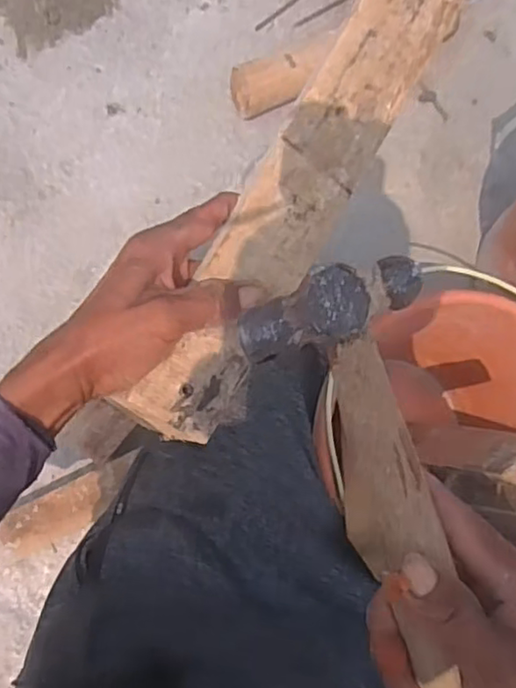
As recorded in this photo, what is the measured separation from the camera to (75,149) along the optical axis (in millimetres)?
773

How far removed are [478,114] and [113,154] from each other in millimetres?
473

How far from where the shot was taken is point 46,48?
0.762 meters

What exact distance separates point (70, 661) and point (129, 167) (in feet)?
1.941

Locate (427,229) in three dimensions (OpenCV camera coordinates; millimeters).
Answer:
(221, -146, 883)

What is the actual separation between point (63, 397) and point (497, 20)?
81.1 cm

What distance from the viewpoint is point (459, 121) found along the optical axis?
0.887 meters

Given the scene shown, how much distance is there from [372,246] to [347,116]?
51.3cm

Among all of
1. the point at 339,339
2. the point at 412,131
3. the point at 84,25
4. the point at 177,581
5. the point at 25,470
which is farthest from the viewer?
the point at 412,131

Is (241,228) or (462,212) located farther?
(462,212)

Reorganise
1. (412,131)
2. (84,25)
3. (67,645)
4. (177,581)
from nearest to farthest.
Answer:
(67,645)
(177,581)
(84,25)
(412,131)

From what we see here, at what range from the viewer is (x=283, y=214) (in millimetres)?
387

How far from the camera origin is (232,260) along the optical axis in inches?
14.83

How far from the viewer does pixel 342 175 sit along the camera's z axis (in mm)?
403

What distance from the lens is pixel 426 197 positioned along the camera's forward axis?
34.55 inches

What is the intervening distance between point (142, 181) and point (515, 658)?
69.0cm

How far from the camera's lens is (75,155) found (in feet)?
2.532

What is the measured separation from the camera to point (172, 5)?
81.0 cm

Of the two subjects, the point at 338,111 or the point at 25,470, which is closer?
the point at 25,470

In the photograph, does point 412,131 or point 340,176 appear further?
point 412,131

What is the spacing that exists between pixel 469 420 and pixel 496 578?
57.2 cm

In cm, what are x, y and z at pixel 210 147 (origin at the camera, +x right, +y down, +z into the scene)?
(-6.1, -23.7, 81.8)

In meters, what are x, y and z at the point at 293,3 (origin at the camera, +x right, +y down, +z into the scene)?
(0.039, -0.403, 0.834)
